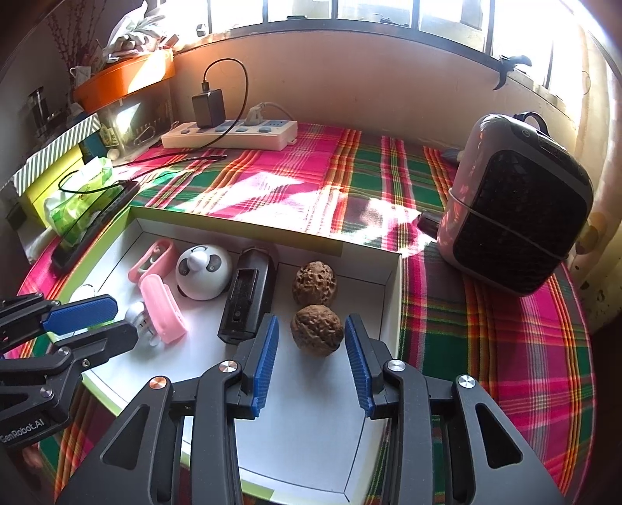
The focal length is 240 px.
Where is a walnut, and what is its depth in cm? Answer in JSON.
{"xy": [316, 326], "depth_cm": 12.3}
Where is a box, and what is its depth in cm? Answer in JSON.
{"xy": [311, 448], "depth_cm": 9.9}
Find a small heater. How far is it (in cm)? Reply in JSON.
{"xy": [486, 237], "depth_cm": 13.6}
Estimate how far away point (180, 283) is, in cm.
15.3
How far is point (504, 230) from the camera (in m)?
0.124
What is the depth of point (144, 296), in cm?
13.0
